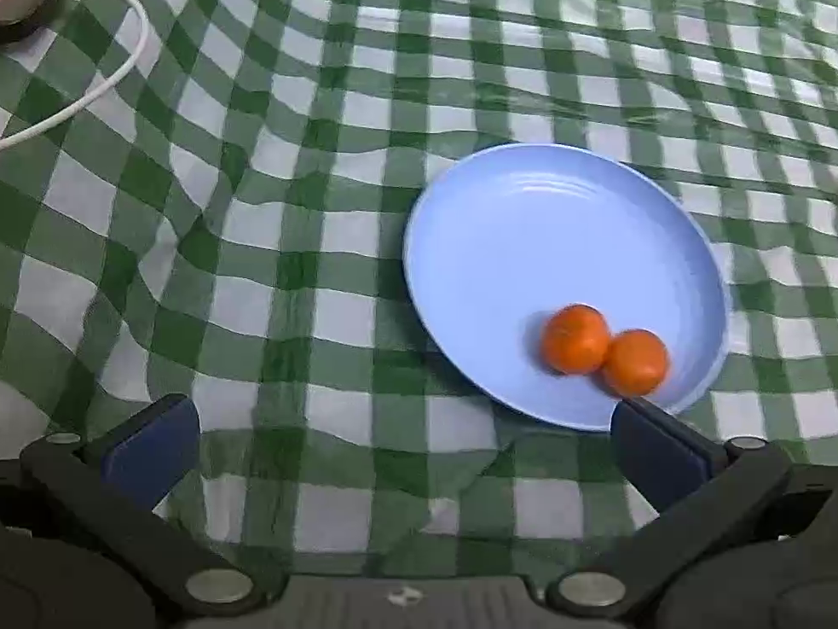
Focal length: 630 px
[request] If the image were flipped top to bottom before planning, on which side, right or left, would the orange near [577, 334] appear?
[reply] Right.
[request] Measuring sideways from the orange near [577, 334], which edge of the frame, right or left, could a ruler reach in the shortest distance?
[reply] Right.
